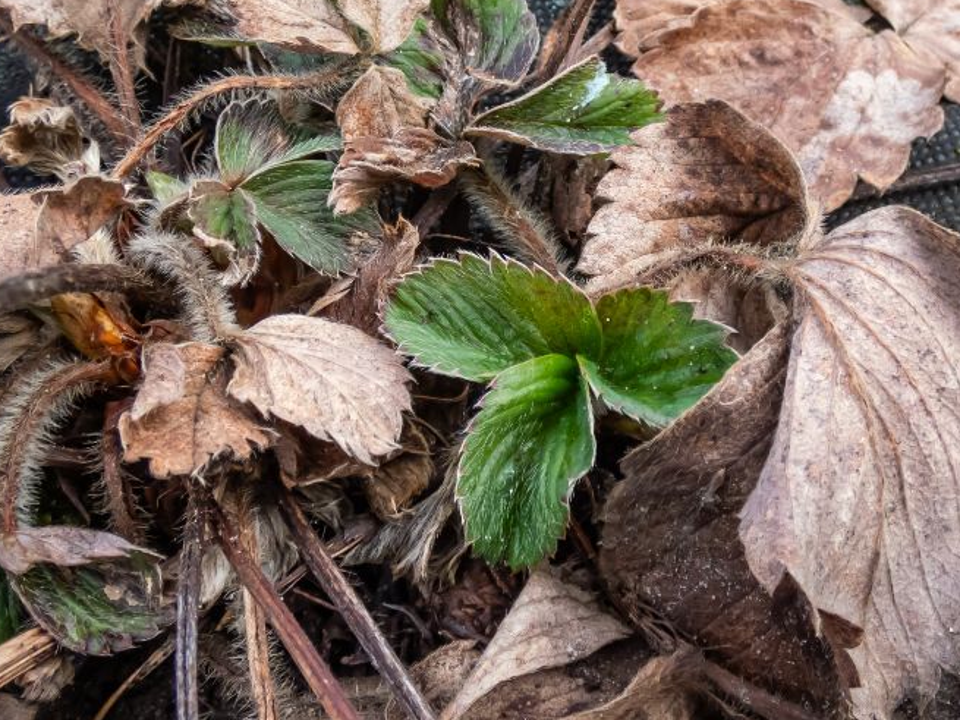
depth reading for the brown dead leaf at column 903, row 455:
20.0 cm
